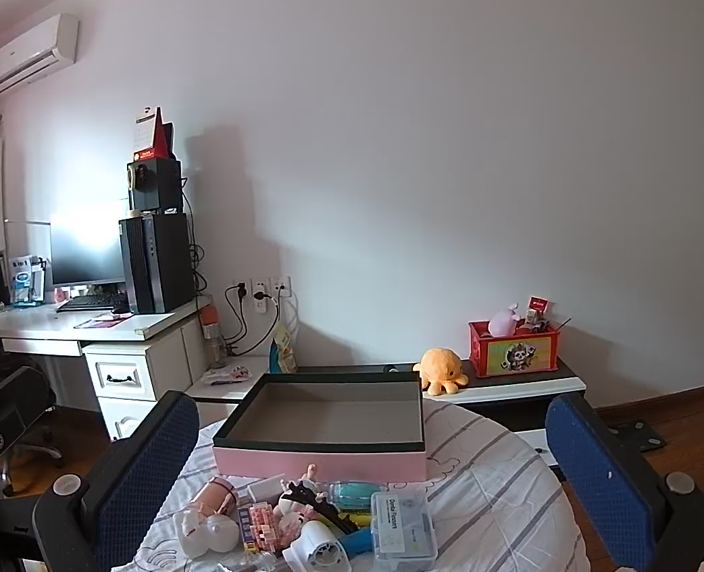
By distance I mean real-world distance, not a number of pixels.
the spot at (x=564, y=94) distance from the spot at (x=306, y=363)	164 cm
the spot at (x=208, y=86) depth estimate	164 cm
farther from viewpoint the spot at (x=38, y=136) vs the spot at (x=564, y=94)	The spot at (x=38, y=136)
